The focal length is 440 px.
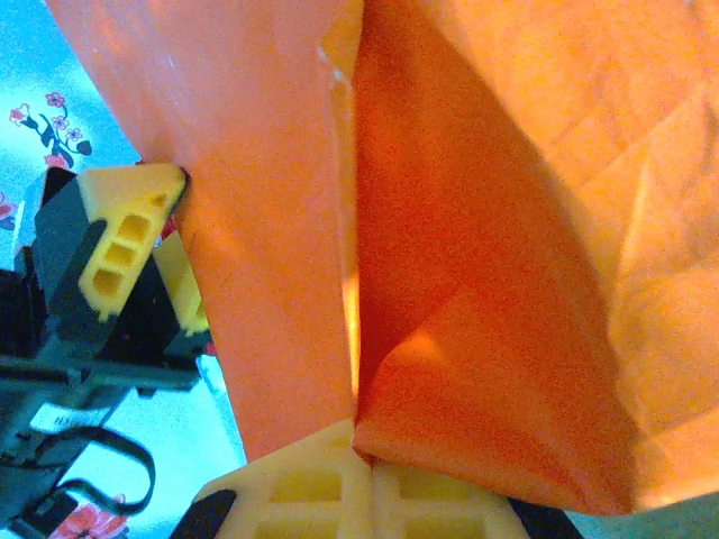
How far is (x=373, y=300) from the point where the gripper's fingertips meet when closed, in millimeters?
30

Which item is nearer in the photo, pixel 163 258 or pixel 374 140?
pixel 374 140

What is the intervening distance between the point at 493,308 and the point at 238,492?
51 millimetres

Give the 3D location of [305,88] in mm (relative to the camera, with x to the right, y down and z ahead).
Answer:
(-15, -47, 112)

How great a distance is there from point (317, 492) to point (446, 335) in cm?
3.5

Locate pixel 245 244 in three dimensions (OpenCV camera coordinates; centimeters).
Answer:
(-4.0, -0.9, 14.9)

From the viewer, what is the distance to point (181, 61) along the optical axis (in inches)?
6.12

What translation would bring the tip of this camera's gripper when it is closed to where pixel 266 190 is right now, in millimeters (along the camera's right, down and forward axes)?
(-31, -61, 42)

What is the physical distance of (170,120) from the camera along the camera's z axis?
174 millimetres

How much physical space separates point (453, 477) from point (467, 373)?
0.02 m

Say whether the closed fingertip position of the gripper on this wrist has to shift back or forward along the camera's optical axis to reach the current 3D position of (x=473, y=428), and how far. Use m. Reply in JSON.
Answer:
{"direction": "back", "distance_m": 0.022}

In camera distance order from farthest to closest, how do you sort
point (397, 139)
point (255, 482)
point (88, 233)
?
point (88, 233), point (397, 139), point (255, 482)

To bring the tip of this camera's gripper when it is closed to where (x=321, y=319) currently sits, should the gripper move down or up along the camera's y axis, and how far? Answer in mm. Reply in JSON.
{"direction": "up", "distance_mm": 23}

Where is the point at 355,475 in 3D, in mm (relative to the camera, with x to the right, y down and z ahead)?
(-1, 32, 68)

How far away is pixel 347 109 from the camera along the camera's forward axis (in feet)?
0.30

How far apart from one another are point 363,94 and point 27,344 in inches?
6.38

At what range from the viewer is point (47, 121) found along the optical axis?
1.817 ft

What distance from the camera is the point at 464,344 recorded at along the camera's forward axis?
80mm

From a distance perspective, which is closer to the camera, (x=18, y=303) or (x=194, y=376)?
(x=18, y=303)

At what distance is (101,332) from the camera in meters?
0.17

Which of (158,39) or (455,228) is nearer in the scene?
(455,228)

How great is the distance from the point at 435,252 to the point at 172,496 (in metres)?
0.69

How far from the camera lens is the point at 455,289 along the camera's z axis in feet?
0.28

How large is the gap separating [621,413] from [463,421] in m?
0.02

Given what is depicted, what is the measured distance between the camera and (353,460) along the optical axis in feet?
0.24

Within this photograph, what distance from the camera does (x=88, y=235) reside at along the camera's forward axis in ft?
0.51

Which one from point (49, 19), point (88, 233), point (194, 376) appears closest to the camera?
point (88, 233)
